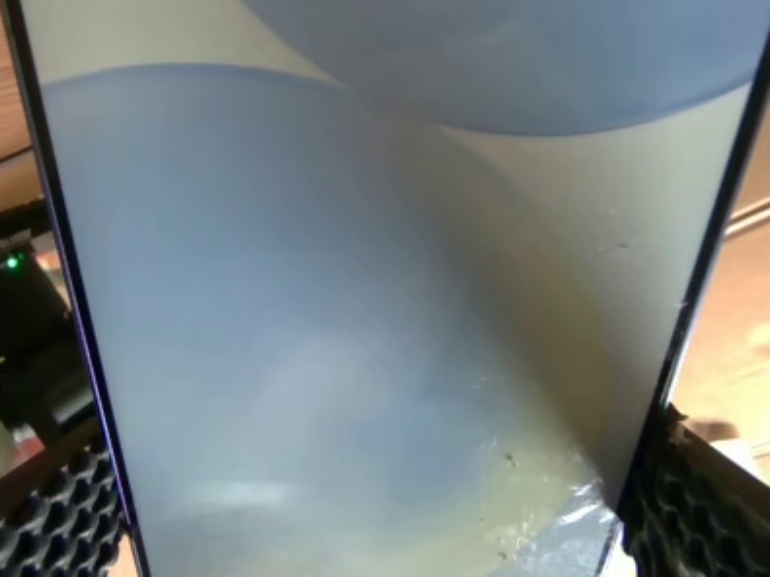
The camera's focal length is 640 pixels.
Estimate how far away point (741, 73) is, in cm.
6.3
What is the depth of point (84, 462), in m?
0.074
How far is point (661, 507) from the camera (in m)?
0.077
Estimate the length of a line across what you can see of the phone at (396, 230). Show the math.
Physical size ≈ 7.6 cm
Edges: (57, 230), (722, 230)
Apparent size = 722 - 57 = 665 px
